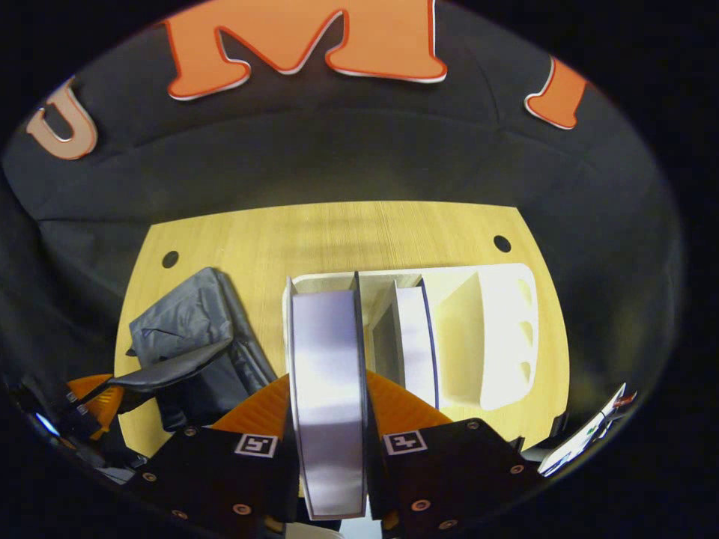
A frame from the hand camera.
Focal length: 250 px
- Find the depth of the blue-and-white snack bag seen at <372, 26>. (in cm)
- No blue-and-white snack bag in view
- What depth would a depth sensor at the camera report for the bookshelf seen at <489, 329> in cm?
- Roughly 30.1 cm
